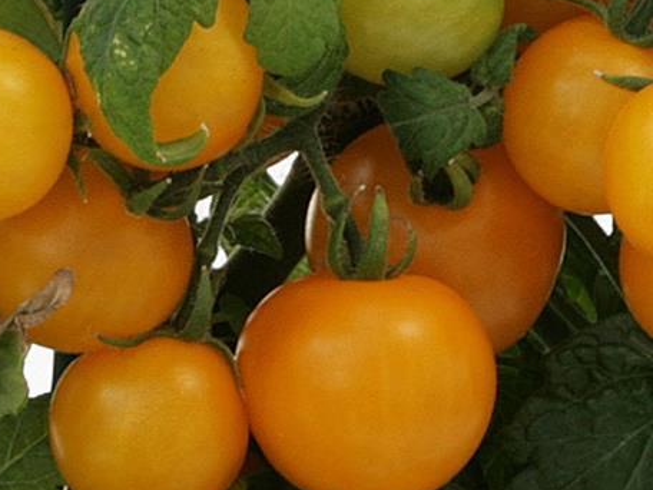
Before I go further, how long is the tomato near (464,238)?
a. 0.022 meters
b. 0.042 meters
b. 0.042 meters

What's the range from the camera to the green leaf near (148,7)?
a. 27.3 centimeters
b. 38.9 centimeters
b. 38.9 centimeters

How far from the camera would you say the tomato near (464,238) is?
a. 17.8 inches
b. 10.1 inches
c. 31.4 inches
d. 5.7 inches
a. 17.8 inches

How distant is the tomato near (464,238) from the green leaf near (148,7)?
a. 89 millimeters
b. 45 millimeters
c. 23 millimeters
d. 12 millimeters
a. 89 millimeters

